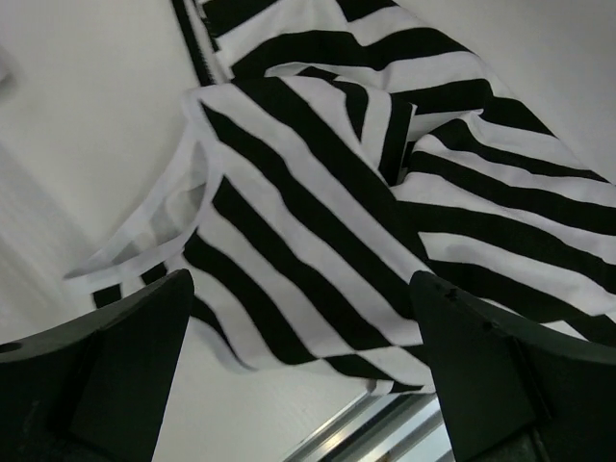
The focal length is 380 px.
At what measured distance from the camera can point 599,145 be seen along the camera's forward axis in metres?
0.270

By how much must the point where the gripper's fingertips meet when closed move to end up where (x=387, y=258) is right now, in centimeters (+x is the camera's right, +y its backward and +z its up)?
(4.6, -6.5, 0.6)

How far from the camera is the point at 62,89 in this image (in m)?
0.266

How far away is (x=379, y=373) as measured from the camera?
9.74 inches

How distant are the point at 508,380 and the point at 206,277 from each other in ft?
0.686

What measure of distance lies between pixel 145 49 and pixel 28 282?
18.9 cm

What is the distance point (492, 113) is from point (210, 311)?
23.4 centimetres

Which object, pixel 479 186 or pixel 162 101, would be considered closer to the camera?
pixel 479 186

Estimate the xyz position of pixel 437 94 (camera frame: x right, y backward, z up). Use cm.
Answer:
(8.2, -24.0, 9.0)

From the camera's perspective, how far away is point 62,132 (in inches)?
10.53

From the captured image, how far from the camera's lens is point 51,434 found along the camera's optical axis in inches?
2.76

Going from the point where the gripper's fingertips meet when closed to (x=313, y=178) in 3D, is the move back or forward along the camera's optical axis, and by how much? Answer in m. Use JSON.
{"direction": "forward", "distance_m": 0.066}

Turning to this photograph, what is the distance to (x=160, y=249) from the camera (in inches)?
10.62

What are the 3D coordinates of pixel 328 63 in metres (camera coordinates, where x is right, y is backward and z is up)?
(0.012, -0.230, 0.106)

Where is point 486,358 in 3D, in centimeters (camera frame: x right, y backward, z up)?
(4.4, -9.3, -3.1)

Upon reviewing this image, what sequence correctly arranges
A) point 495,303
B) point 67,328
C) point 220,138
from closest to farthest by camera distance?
1. point 67,328
2. point 495,303
3. point 220,138

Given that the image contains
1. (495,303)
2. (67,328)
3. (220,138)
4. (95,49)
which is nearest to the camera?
(67,328)

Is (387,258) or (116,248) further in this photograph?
(116,248)

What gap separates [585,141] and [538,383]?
270 millimetres

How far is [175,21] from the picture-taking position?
0.869 ft

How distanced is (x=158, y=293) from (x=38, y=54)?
0.832 ft

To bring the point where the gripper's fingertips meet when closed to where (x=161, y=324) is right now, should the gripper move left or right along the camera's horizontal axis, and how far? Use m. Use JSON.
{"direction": "left", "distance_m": 0.046}

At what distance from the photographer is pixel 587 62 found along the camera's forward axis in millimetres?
268

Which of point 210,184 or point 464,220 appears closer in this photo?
point 464,220

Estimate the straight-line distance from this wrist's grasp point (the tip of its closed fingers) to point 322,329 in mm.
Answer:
94

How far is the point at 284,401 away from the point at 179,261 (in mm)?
128

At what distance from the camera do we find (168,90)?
0.875ft
